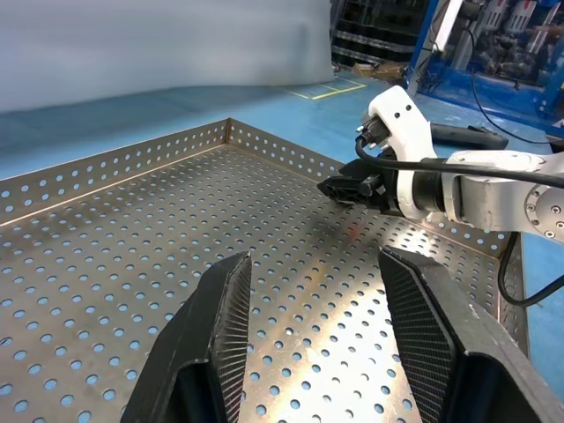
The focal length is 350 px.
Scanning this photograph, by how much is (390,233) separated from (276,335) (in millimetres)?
203

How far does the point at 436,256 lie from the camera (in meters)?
0.368

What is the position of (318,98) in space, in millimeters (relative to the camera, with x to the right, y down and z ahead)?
(95, -307, 913)

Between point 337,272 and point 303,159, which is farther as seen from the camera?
point 303,159

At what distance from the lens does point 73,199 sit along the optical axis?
0.346 metres

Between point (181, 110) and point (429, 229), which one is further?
point (181, 110)

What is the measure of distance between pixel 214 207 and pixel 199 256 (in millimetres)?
82

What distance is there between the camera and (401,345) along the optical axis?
0.297 feet

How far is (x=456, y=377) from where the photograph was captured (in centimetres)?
6.4

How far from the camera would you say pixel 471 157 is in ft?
0.917

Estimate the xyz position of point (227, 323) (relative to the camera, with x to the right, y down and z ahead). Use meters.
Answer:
(-0.012, 0.024, 0.076)

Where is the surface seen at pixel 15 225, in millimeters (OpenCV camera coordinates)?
(-234, 9, 300)

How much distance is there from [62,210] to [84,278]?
101mm

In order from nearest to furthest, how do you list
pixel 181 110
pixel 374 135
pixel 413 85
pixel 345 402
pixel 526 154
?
pixel 345 402, pixel 526 154, pixel 374 135, pixel 181 110, pixel 413 85

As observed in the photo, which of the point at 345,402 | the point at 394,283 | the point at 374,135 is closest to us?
the point at 394,283

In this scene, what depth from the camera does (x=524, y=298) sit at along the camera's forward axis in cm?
28.9

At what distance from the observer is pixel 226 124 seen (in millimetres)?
522

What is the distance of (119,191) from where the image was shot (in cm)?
37.2

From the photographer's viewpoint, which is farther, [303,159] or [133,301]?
[303,159]

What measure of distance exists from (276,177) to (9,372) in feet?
1.121

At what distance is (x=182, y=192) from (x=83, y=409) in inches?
9.56

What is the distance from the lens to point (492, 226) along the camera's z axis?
0.275 metres

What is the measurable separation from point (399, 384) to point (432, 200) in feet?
0.528
